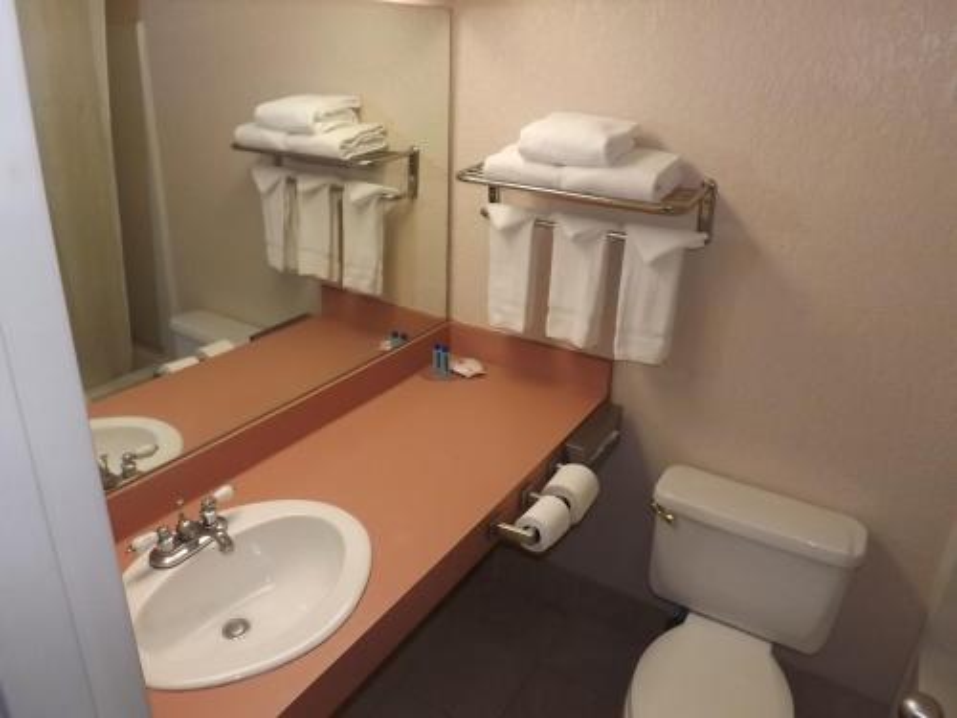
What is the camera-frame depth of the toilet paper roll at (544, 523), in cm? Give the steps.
Edges: (564, 500), (521, 545)
Actual span across the line of sight ≈ 13.1 cm
Span in pixels = √((564 − 521)² + (545 − 500)²) = 62 px
Focal length ≈ 710 px
Distance = focal length × actual span / span in pixels = 710 × 13.1 / 62 = 150.0 cm
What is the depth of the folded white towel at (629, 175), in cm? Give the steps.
Edges: (560, 169), (681, 183)
Actual span across the line of sight ≈ 25.6 cm
Span in pixels = √((681 − 560)² + (183 − 169)²) = 122 px
Distance = focal length × actual span / span in pixels = 710 × 25.6 / 122 = 149.0 cm
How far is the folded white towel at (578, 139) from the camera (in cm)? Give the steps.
Edges: (518, 136), (636, 143)
Actual span across the line of sight ≈ 25.4 cm
Span in pixels = √((636 − 518)² + (143 − 136)²) = 118 px
Distance = focal length × actual span / span in pixels = 710 × 25.4 / 118 = 152.8 cm
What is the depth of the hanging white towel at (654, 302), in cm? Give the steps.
Edges: (666, 228), (651, 364)
Actual span across the line of sight ≈ 31.2 cm
Span in pixels = √((666 − 651)² + (364 − 228)²) = 137 px
Distance = focal length × actual span / span in pixels = 710 × 31.2 / 137 = 161.7 cm
